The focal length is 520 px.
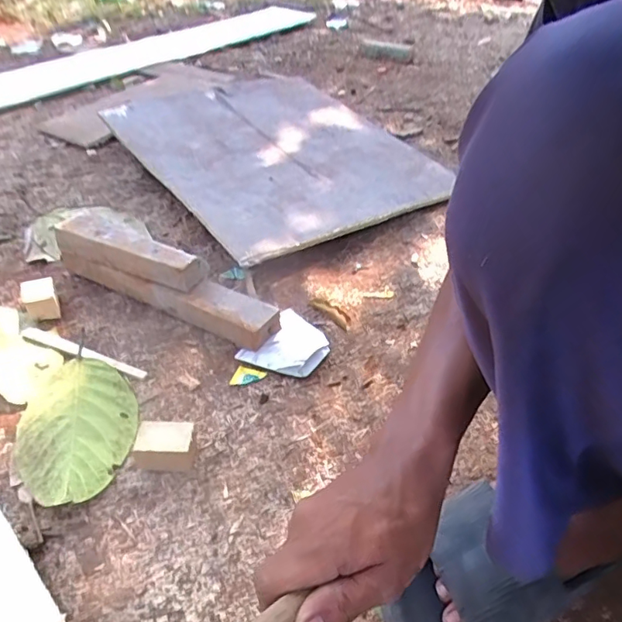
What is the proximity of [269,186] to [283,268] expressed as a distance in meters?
0.203

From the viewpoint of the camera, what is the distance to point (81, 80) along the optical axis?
4.596 ft

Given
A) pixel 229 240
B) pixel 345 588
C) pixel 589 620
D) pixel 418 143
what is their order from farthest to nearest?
pixel 418 143 > pixel 229 240 > pixel 589 620 > pixel 345 588

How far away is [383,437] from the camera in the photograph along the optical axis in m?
0.360

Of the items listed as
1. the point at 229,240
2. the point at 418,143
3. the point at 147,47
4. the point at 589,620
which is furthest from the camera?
the point at 147,47

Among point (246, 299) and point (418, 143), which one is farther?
point (418, 143)

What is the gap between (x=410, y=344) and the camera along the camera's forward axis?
678 millimetres

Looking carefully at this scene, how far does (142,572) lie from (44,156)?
87.8 cm

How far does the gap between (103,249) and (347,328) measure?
34.6cm

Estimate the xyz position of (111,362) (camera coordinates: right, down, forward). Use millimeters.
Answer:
(-245, 64, 639)

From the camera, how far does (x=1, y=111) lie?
1241 millimetres

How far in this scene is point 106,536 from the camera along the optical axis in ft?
1.591

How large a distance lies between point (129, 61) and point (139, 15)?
826 millimetres

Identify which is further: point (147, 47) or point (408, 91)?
point (147, 47)

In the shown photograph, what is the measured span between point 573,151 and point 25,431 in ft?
1.915

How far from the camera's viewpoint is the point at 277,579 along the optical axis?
27.7cm

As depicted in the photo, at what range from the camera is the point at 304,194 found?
0.893m

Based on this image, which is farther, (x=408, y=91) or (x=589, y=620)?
(x=408, y=91)

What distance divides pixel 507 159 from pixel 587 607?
17.02 inches

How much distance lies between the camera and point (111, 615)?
1.427ft

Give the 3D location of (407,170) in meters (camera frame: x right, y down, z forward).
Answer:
(0.189, -0.275, 1.018)

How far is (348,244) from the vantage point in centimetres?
83.8

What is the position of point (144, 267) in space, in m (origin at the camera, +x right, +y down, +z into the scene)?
(-0.220, -0.057, 0.689)
